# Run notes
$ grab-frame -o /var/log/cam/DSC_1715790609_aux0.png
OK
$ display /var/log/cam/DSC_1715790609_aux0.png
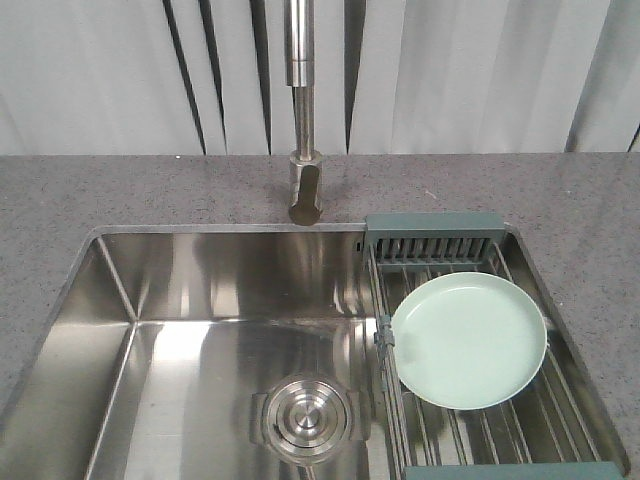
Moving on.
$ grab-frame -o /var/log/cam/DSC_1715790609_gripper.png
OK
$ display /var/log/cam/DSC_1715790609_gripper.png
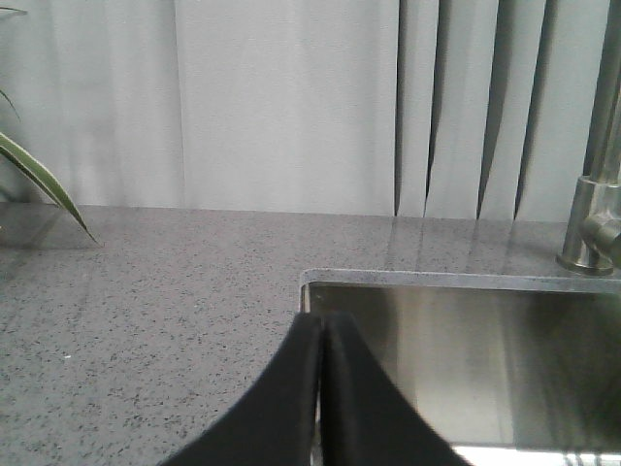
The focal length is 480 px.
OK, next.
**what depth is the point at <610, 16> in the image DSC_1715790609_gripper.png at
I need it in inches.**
20.5

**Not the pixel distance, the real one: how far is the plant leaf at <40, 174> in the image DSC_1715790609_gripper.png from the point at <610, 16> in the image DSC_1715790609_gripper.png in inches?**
23.9

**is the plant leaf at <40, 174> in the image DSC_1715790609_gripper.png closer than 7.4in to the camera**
Nope

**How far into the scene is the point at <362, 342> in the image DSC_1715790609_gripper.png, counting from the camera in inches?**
3.7

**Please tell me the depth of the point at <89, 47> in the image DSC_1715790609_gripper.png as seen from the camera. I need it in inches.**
21.7

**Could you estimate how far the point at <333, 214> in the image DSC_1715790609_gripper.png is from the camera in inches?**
24.0

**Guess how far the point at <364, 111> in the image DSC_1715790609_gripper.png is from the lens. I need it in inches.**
22.7

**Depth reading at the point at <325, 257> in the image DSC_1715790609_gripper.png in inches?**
18.8

